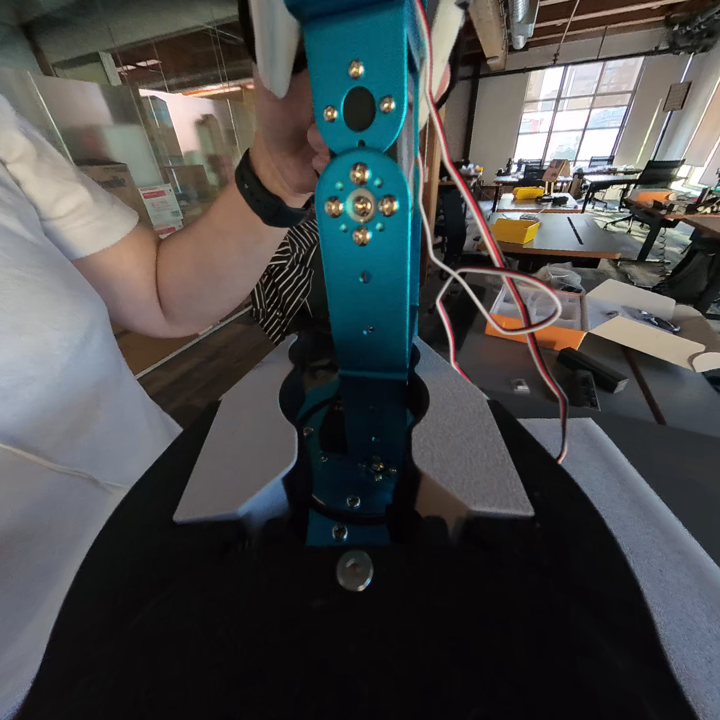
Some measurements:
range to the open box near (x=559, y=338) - 98.4 cm
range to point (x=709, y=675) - 14.6 cm
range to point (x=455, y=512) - 6.4 cm
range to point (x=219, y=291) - 31.5 cm
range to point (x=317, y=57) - 7.0 cm
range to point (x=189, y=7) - 284.9 cm
